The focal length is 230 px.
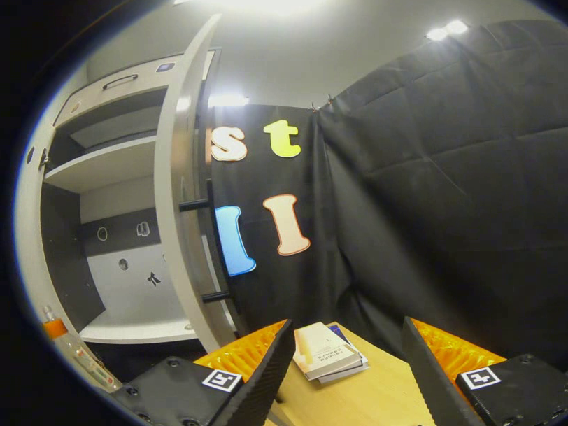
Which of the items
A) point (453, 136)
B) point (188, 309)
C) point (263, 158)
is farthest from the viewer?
point (263, 158)

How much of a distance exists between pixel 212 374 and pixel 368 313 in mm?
1100

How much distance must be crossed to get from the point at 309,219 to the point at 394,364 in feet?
2.725

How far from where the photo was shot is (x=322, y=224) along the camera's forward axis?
3.699 ft

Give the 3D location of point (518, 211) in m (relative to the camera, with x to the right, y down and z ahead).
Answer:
(0.611, -0.022, 0.344)

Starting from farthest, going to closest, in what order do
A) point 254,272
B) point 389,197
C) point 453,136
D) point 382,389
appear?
point 254,272
point 389,197
point 453,136
point 382,389

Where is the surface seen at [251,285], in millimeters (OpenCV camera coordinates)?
(-156, 350, 930)

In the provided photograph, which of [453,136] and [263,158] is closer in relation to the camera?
[453,136]

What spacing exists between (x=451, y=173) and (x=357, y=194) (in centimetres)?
49.3

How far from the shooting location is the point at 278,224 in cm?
104.7

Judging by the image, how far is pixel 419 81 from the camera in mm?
584

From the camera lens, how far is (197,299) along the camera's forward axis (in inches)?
6.65

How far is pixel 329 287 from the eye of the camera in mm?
1053

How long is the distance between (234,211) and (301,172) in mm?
455

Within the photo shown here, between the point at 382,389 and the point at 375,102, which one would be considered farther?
the point at 375,102

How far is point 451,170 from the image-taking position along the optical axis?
538mm

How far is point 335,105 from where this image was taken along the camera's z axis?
1107 mm

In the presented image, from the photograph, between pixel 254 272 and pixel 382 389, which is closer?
pixel 382 389

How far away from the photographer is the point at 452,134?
509mm

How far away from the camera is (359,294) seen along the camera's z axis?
1017 millimetres

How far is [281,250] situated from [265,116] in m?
0.839

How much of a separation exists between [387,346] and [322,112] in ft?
5.097

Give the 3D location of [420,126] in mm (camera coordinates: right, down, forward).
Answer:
(453, -364, 626)
